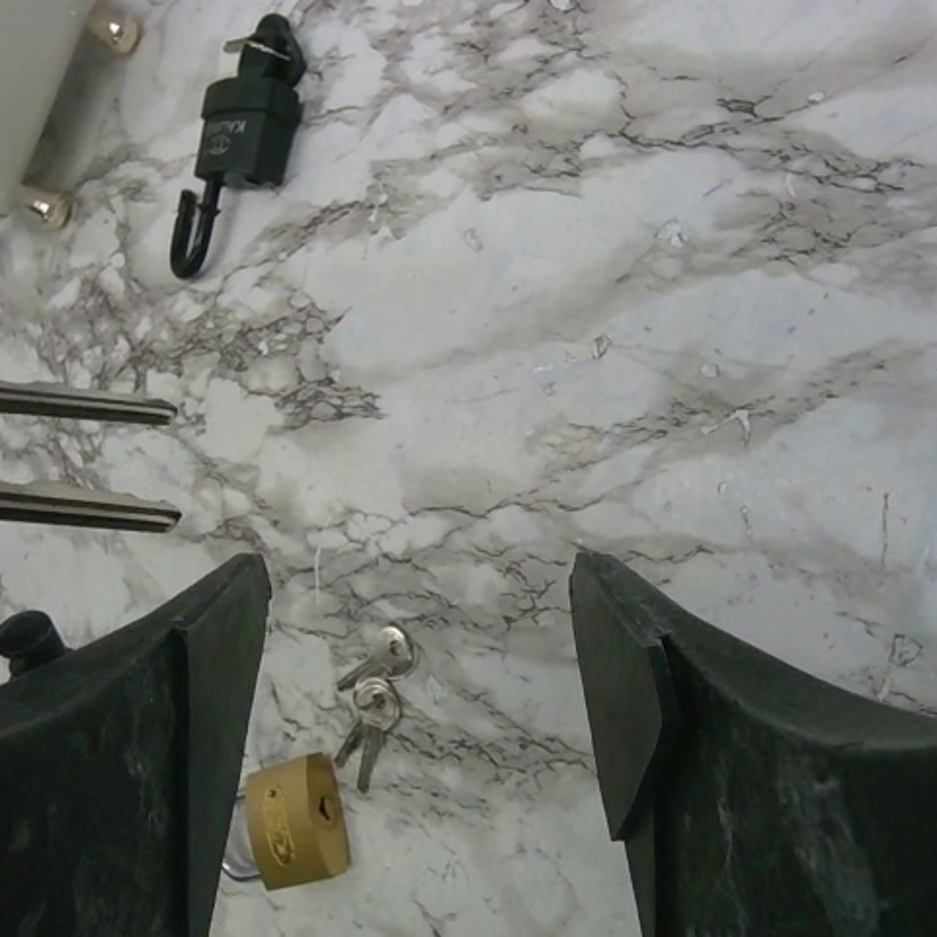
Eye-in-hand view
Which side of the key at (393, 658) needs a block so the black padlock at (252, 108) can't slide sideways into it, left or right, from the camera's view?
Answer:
left
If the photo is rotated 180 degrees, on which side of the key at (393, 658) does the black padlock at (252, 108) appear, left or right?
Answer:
right
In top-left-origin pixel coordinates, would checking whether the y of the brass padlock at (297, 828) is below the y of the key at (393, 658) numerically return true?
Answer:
no
